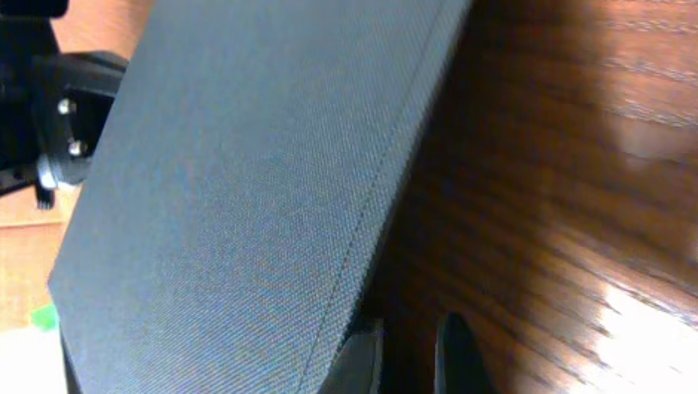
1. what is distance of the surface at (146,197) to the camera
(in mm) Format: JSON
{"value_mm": 180}
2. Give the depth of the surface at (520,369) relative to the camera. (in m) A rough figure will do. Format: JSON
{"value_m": 0.12}
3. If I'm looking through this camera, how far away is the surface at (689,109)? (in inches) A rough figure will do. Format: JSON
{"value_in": 3}
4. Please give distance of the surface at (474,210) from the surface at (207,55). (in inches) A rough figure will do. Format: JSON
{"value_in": 4}
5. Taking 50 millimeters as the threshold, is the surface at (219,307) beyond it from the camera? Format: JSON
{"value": true}
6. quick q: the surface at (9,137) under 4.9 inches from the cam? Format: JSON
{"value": false}
